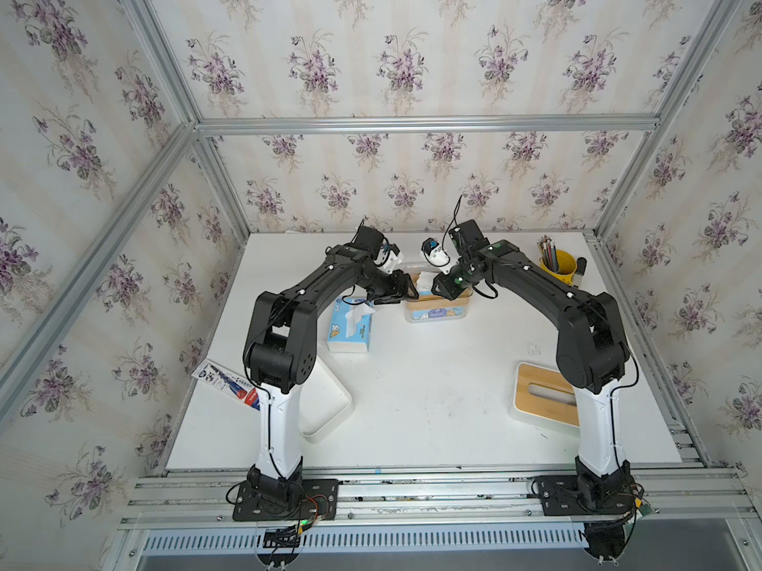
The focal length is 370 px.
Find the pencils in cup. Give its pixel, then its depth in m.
(547, 247), 0.970 m
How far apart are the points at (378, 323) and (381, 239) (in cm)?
28.1
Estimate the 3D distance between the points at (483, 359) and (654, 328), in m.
0.502
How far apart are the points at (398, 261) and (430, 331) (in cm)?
20.4
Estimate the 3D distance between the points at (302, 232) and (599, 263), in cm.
96.9
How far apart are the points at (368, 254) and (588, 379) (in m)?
0.451
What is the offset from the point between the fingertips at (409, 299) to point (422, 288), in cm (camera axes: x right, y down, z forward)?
3.5, -2.5, 3.8
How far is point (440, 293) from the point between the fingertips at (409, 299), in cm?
8.9
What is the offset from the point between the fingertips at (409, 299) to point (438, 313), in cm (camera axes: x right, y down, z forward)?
7.6, 4.1, 3.1
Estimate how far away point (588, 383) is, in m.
0.549
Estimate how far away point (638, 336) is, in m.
1.015
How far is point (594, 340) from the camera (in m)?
0.577
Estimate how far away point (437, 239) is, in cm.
86.4
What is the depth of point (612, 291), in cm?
110.9
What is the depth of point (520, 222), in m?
1.254
